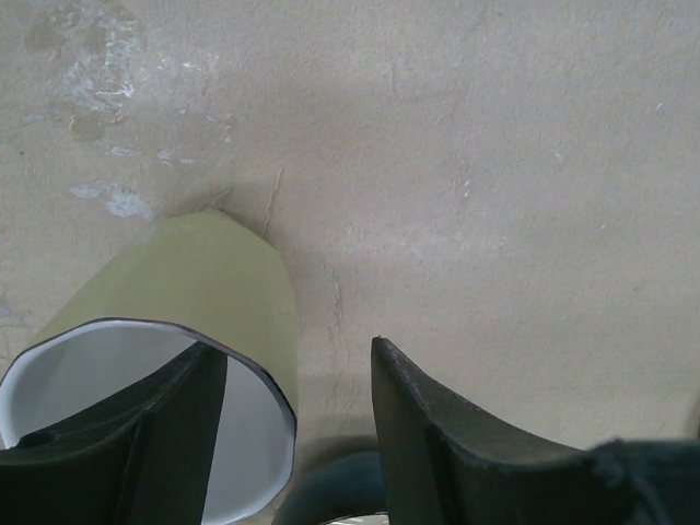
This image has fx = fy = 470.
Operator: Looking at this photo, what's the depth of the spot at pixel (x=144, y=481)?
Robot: 76 millimeters
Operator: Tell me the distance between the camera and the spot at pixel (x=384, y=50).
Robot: 195 millimeters
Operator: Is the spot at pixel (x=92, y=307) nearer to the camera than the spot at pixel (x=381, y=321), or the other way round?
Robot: the spot at pixel (x=92, y=307)
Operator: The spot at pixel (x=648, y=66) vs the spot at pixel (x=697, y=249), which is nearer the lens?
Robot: the spot at pixel (x=648, y=66)
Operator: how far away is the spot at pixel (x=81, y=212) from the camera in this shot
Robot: 213 millimeters
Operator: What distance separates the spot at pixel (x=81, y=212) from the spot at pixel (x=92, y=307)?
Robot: 115 millimeters
